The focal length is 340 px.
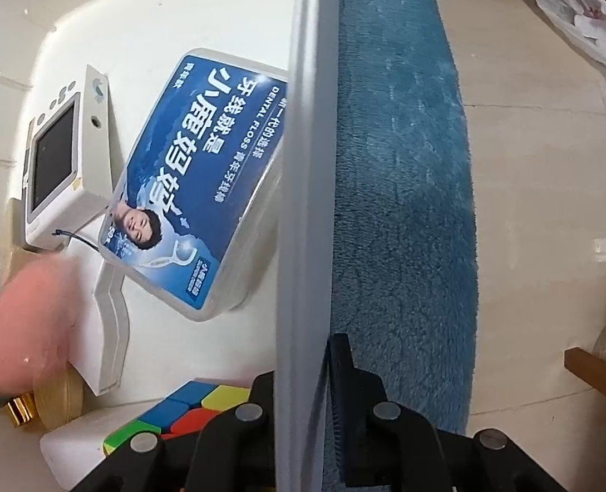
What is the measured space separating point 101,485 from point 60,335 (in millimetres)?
110

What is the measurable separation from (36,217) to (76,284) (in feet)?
0.12

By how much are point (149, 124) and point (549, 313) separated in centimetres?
91.7

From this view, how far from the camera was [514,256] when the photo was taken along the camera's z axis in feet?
2.35

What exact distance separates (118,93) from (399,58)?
0.14 meters

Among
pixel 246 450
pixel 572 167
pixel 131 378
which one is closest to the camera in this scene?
pixel 246 450

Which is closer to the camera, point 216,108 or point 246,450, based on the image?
point 246,450

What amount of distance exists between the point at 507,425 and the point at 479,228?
53.6 centimetres

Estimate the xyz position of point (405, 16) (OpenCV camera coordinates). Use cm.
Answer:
(4.6, -10.6, 12.7)

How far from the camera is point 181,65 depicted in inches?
4.32

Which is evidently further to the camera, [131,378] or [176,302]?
[131,378]

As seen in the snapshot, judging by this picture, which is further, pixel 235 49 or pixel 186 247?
pixel 235 49

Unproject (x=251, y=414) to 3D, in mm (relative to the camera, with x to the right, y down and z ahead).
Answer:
(-13, 41, 76)

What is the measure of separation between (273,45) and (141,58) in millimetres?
78

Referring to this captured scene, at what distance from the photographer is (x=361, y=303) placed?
129 mm

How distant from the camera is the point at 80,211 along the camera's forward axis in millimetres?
126

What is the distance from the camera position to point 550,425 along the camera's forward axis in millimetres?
676

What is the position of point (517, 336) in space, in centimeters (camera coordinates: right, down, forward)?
(53.0, 22.2, 70.9)

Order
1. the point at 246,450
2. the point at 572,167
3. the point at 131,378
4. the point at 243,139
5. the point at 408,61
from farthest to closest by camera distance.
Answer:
the point at 572,167 > the point at 131,378 > the point at 408,61 > the point at 243,139 > the point at 246,450

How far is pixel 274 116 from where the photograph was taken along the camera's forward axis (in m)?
0.10

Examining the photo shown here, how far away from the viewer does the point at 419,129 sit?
0.413 ft

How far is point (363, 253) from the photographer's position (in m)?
0.13

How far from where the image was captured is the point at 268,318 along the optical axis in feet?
0.44
